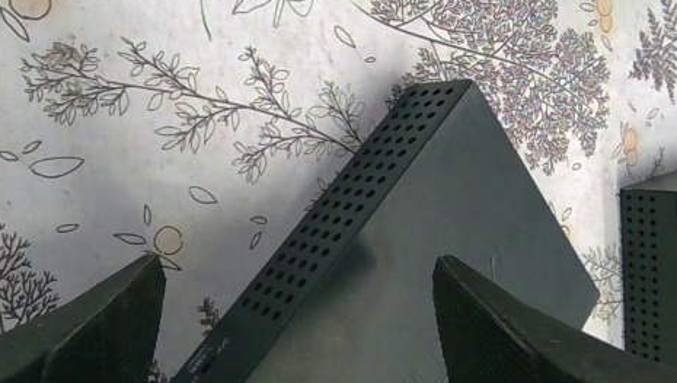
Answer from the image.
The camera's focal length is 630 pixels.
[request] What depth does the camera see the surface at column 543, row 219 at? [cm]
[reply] 20.1 cm
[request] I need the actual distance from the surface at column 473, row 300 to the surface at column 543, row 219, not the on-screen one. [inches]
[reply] 3.7 in
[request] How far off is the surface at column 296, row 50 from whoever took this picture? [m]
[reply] 0.171 m
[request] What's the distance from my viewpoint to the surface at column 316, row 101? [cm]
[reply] 17.6 cm
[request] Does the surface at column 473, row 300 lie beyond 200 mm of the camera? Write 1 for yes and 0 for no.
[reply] 0
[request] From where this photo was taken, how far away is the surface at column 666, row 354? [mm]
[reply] 275 mm
